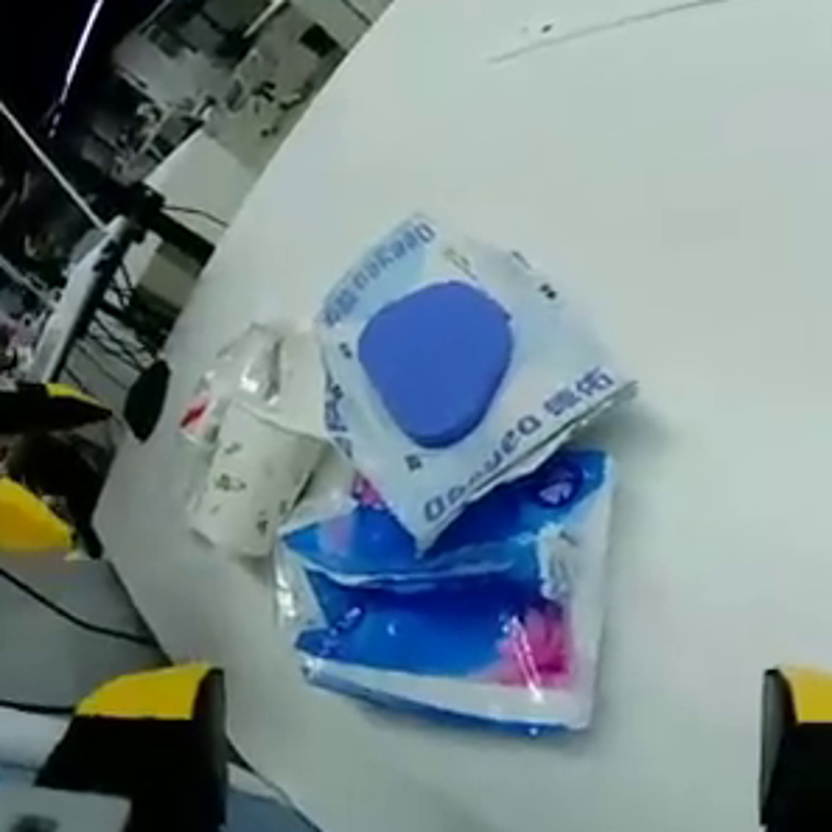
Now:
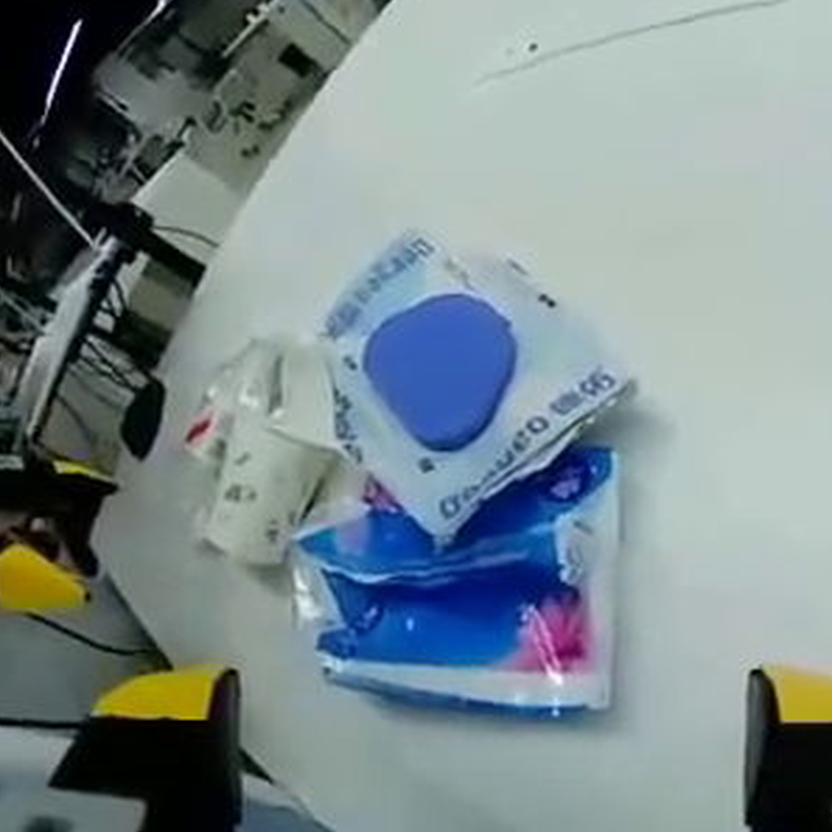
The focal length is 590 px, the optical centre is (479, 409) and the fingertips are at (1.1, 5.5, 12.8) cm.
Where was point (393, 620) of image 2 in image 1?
[375, 623]
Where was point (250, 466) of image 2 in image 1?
[240, 456]
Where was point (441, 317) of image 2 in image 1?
[438, 306]
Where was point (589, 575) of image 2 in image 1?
[573, 590]
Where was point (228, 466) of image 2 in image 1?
[219, 455]
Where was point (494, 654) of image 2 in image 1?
[474, 664]
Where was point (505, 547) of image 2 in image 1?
[487, 556]
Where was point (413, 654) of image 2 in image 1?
[393, 659]
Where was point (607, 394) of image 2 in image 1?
[603, 394]
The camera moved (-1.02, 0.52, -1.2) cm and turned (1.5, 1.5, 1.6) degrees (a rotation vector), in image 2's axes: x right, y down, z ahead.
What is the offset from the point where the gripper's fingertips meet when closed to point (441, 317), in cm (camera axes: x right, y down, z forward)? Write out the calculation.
Match in image 1: (438, 306)
Lens distortion: small
With the camera's turn undone = (438, 306) rotated by (-1.5, -1.5, -1.6) degrees = (420, 323)
Shift in x = 420 - 441 = -21 px
Pixels from centre = 420 - 479 = -59 px
Depth = (focal length · move right - pixels from centre · move ahead) / shift = (590 · (-1.02) - (-59) · (-1.2)) / (-21) = (-601.8 - 70.8) / (-21) = -672.6 / (-21) = 32.0 cm
Right of the camera = (x - centre x) · depth / focal length = (441 - 479) · 32.0 / 590 = -2.1 cm
Down from the camera = (y - centre y) · depth / focal length = (317 - 409) · 32.0 / 590 = -5.0 cm
Offset = (right, down, depth) - fingertips = (-2.1, -5.0, 32.0) - (1.1, 5.5, 12.8) = (-3.2, -10.5, 19.2) cm
If I closed now, would that point be between the fingertips? no
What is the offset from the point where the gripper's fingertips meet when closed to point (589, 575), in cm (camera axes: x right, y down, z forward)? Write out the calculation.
Match in image 1: (573, 590)
Lens distortion: small
With the camera's turn undone = (573, 590) rotated by (-1.5, -1.5, -1.6) degrees = (563, 604)
Shift in y = 604 - 575 = 29 px
Pixels from centre = 604 - 409 = 195 px
Depth = (focal length · move down - pixels from centre · move ahead) / shift = (590 · 0.52 - 195 · (-1.2)) / 29 = (306.8 - (-234)) / 29 = 540.8 / 29 = 18.6 cm
Right of the camera ≈ 3.6 cm
Down from the camera ≈ 5.5 cm
Offset = (right, down, depth) - fingertips = (3.6, 5.5, 18.6) - (1.1, 5.5, 12.8) = (2.5, 0.0, 5.8) cm
If I closed now, would that point be between the fingertips? no
